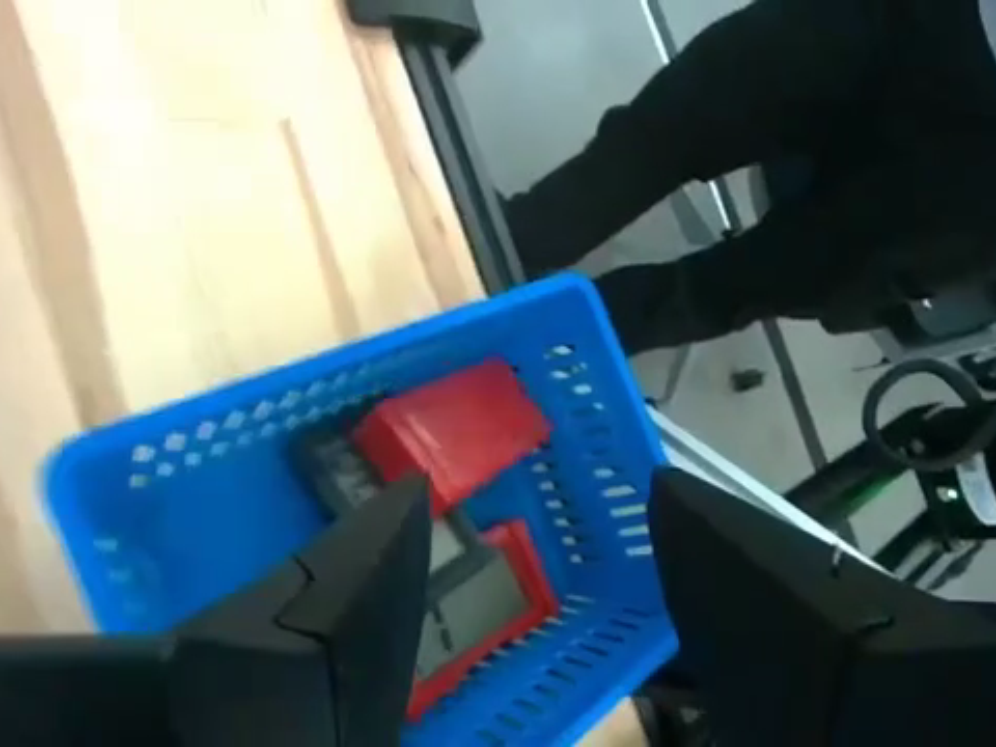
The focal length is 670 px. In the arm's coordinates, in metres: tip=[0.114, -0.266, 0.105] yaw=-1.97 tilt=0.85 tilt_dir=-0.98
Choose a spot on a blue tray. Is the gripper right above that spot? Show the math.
Blue tray: pixel (131, 467)
Going straight down, the gripper lands at: (309, 550)
Error right in the picture ≈ -0.056 m
Error up in the picture ≈ 0.012 m
Picture right, in the arm's axes = (cos(yaw), sin(yaw)) = (cos(-1.97), sin(-1.97)) = (-0.389, -0.921)
Picture up, in the arm's axes = (-sin(yaw), cos(yaw)) = (0.921, -0.389)
Move = error right × picture right + error up × picture up = -0.056 × (-0.389, -0.921) + 0.012 × (0.921, -0.389) = (0.033, 0.047) m
Target = tip + move = (0.114, -0.266) + (0.033, 0.047) = (0.147, -0.219) m
Distance to move = √(0.033² + 0.047²) = 0.057 m
Lined up (within 0.02 m)? 0.057 ≥ 0.02, so no
